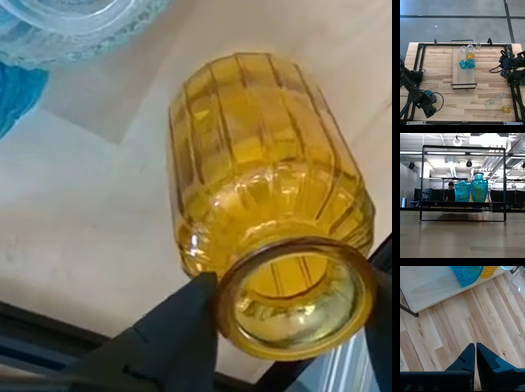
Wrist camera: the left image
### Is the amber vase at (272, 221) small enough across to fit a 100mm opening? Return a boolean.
true

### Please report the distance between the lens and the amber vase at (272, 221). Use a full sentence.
The z-distance from the camera to the amber vase at (272, 221) is 102mm.

